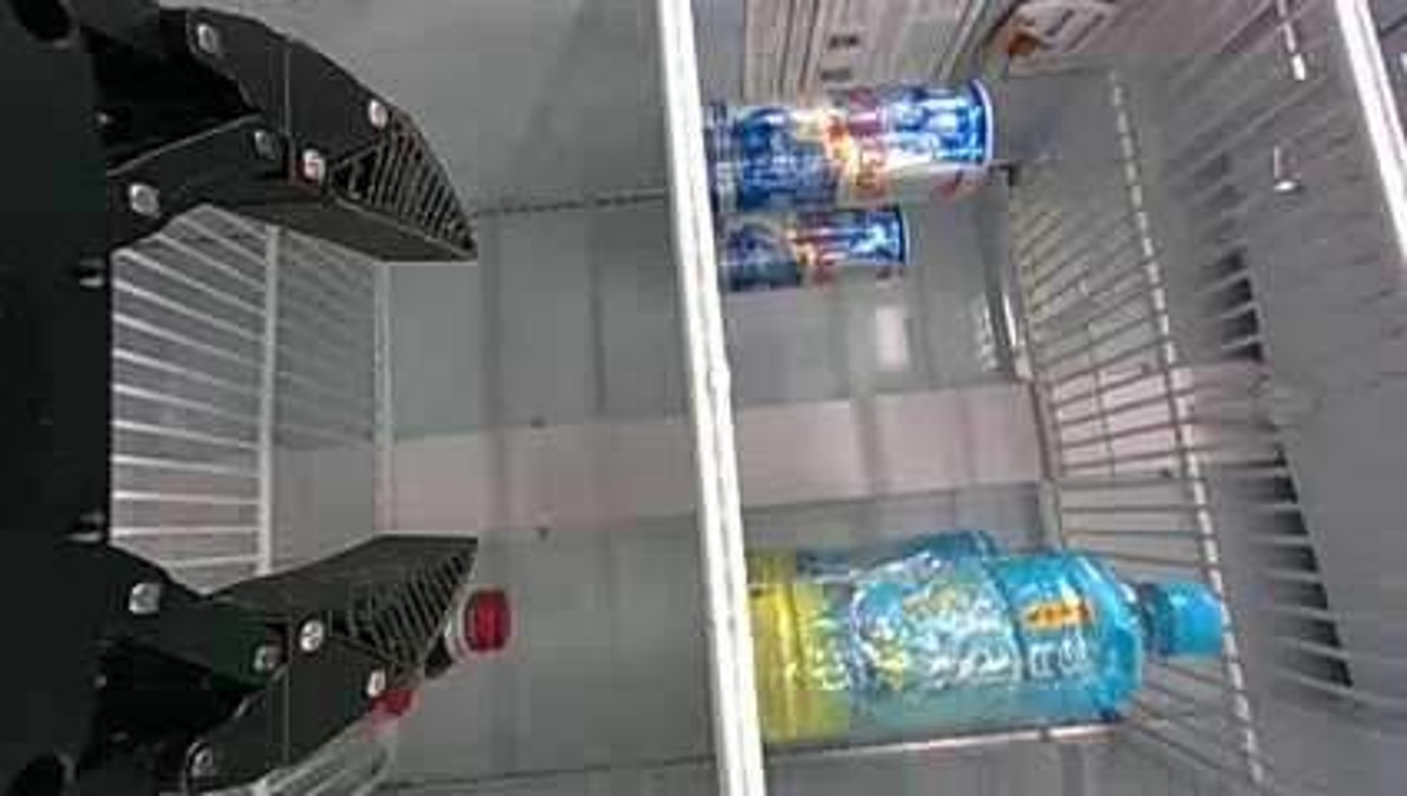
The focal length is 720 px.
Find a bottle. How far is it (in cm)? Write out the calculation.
Location: (1000, 641)
Edges: (979, 557), (997, 729)
Apparent span = sqrt((997 - 979)^2 + (729 - 557)^2) = 173 px
True span ≈ 7.2 cm
Distance = focal length * true span / apparent span = 720 * 7.2 / 173 = 30.0 cm
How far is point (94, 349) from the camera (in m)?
0.089
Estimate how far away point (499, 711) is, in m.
0.596
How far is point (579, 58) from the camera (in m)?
0.439
